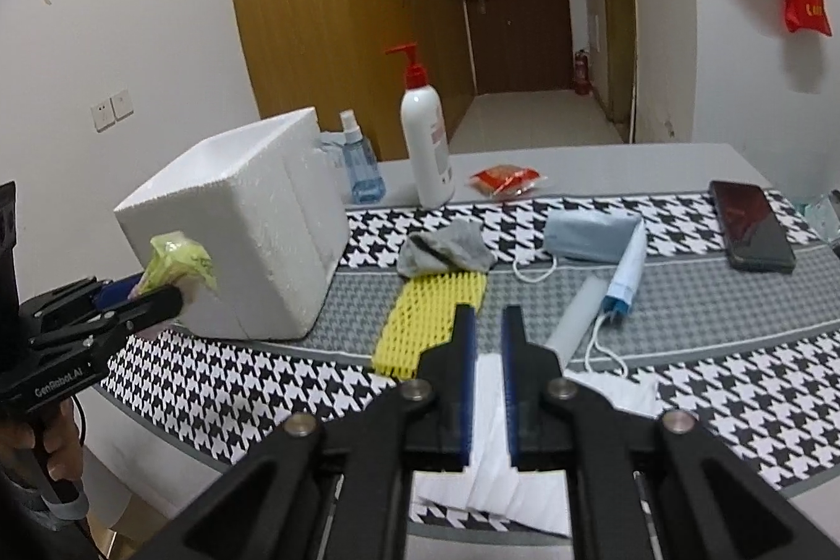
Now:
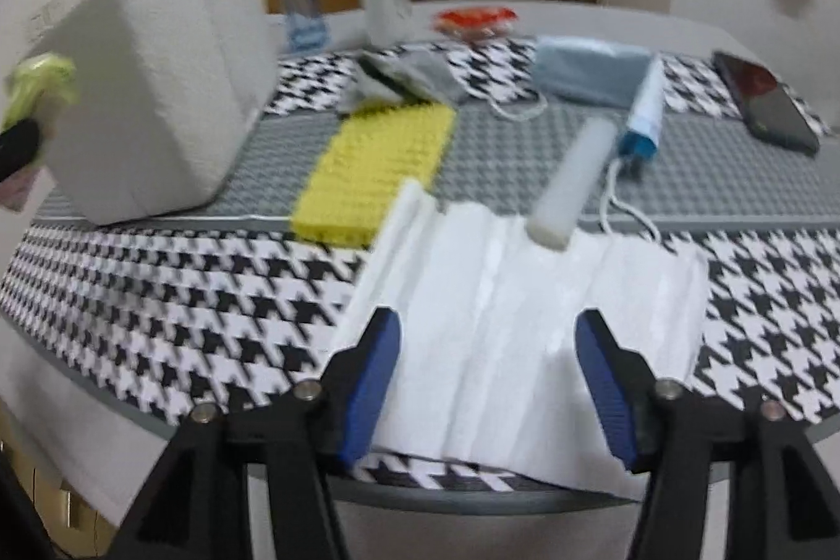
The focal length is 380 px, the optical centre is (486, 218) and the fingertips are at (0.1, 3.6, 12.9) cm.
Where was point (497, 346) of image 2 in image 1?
[505, 447]
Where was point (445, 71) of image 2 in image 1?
[479, 241]
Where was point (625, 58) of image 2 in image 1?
[617, 225]
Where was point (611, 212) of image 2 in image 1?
[594, 355]
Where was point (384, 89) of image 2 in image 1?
[433, 260]
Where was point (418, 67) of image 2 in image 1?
[458, 241]
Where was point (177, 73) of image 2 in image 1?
[278, 247]
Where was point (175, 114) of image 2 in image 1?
[280, 278]
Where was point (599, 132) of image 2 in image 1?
[592, 292]
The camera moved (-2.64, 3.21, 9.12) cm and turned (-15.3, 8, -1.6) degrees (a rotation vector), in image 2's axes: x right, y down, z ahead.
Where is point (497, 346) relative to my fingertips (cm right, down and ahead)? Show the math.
Match in image 1: (505, 447)
Lens distortion: noticeable, but triangulation still works here
Without the rotation = (505, 447) rotated by (15.3, -8, 1.6) degrees = (448, 325)
Disparity in x = 448 - 497 = -49 px
Pixels from centre = 448 - 486 = -38 px
Depth = (focal length * move right - pixels from centre * move ahead) / disparity = (380 * (-2.64) - (-38) * 9.12) / (-49) = (-1003.2 - (-346.56)) / (-49) = -656.64 / (-49) = 13.4 cm
Right of the camera ~ 0.4 cm
Down from the camera ~ 4.7 cm
Offset = (right, down, depth) - fingertips = (0.4, 4.7, 13.4) - (0.1, 3.6, 12.9) = (0.3, 1.1, 0.5) cm
Between the fingers? maybe
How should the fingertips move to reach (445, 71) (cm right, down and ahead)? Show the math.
Match in image 1: (479, 241)
Lens distortion: too large to triangulate
Depth by eye ~ 25.3 cm
Right of the camera ~ -2.9 cm
Down from the camera ~ -10.4 cm
Offset = (right, down, depth) - fingertips = (-2.9, -10.4, 25.3) - (0.1, 3.6, 12.9) = (-3.0, -14.0, 12.4) cm
Between the fingers? no
